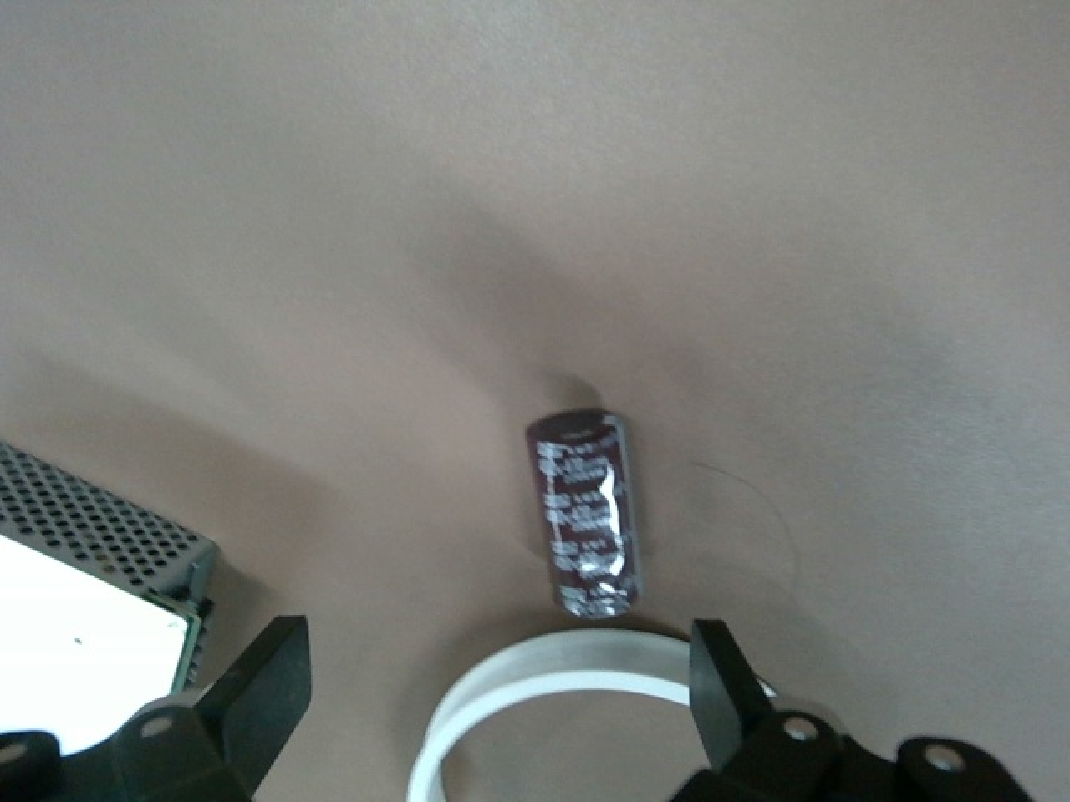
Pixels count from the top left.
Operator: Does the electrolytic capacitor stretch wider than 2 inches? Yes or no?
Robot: No.
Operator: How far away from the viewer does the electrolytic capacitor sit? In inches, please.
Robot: 7.7 inches.
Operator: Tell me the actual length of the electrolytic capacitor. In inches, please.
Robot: 2.6 inches.
